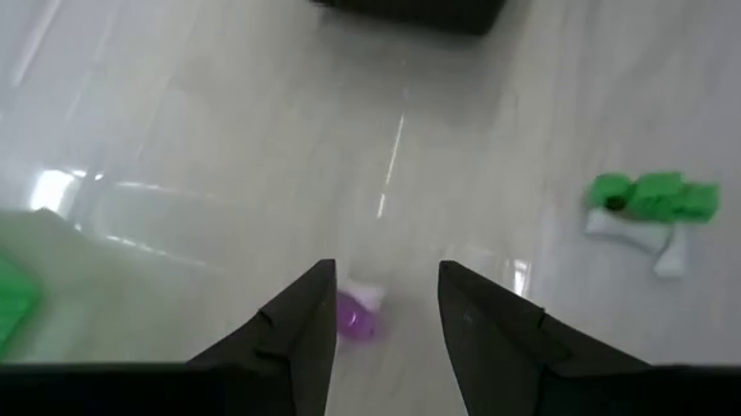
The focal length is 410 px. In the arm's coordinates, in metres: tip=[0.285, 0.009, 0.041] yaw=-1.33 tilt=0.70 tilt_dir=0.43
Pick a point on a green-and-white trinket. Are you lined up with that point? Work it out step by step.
Green-and-white trinket: at (652, 203)
Where the gripper would land, going straight down: (399, 299)
Error right in the image: about 0.086 m
Error up in the image: about 0.027 m
Image right, in the arm's axes = (cos(yaw), sin(yaw)) = (cos(-1.33), sin(-1.33)) = (0.238, -0.971)
Image up, in the arm's axes = (-sin(yaw), cos(yaw)) = (0.971, 0.238)
Move = error right * image right + error up * image up = 0.086 * (0.238, -0.971) + 0.027 * (0.971, 0.238) = (0.047, -0.077) m
Goal = tip + move = (0.285, 0.009) + (0.047, -0.077) = (0.332, -0.068) m
Length of the move = sqrt(0.047^2 + (-0.077)^2) = 0.090 m
Lined up (within 0.02 m)? 0.090 >= 0.02, so no
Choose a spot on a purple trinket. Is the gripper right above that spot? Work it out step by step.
Purple trinket: at (354, 315)
Where the gripper would land, going straight down: (399, 299)
Error right in the image: about -0.017 m
Error up in the image: about -0.006 m
Image right, in the arm's axes = (cos(yaw), sin(yaw)) = (cos(-1.33), sin(-1.33)) = (0.238, -0.971)
Image up, in the arm's axes = (-sin(yaw), cos(yaw)) = (0.971, 0.238)
Move = error right * image right + error up * image up = -0.017 * (0.238, -0.971) + (-0.006) * (0.971, 0.238) = (-0.010, 0.015) m
Goal = tip + move = (0.285, 0.009) + (-0.010, 0.015) = (0.275, 0.024) m
Length of the move = sqrt((-0.010)^2 + 0.015^2) = 0.018 m
Lined up (within 0.02 m)? 0.018 < 0.02, so yes
